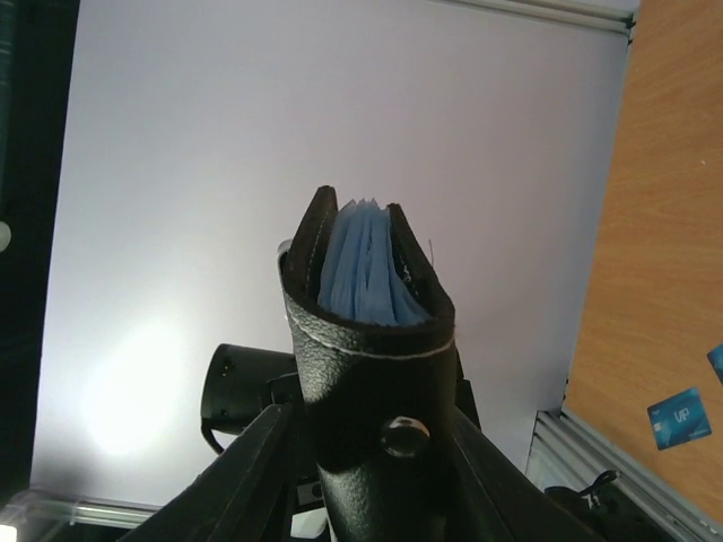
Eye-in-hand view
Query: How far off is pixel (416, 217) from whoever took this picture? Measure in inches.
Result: About 31.5 in
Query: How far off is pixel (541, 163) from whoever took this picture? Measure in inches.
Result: About 31.6 in
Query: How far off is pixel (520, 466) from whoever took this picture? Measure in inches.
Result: About 33.5 in
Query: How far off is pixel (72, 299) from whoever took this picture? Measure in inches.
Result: About 30.3 in
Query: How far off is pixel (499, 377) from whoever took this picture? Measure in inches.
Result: About 32.8 in
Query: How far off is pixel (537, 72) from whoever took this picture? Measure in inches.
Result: About 31.1 in
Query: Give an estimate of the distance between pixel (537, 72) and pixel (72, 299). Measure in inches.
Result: About 36.0 in
